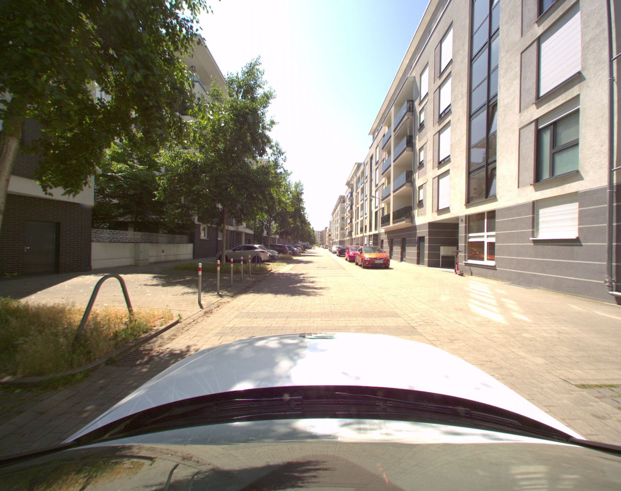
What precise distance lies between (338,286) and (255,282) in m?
3.46

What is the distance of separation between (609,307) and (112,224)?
2411 centimetres

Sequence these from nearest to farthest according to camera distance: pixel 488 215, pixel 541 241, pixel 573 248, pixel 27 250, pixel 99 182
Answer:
1. pixel 99 182
2. pixel 573 248
3. pixel 541 241
4. pixel 27 250
5. pixel 488 215

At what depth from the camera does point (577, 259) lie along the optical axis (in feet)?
22.2

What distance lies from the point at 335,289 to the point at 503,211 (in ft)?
25.2

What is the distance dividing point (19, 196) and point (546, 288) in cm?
1894

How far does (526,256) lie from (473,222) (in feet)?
13.1

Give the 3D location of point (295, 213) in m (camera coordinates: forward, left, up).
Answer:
(36.83, 3.06, 4.79)

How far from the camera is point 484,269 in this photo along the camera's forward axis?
34.5 feet

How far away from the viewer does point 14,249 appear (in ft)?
28.1

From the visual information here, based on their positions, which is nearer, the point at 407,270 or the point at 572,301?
the point at 572,301

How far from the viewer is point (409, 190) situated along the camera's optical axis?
19.8m

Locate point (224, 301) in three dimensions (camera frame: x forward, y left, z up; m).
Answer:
(6.58, 2.55, -1.58)

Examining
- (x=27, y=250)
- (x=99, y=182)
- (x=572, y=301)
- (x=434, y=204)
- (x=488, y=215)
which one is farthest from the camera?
(x=434, y=204)

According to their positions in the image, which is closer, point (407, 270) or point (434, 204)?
point (407, 270)

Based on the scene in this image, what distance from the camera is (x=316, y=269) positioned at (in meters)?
14.6

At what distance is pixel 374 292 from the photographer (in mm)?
7386

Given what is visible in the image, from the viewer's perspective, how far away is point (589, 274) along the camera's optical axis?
21.1ft

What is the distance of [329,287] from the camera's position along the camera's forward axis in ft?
28.1

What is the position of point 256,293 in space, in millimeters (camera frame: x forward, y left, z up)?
(7458, 1880, -1568)

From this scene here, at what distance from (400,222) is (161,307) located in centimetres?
1833

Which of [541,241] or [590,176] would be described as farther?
[541,241]

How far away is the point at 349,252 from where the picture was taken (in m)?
20.9
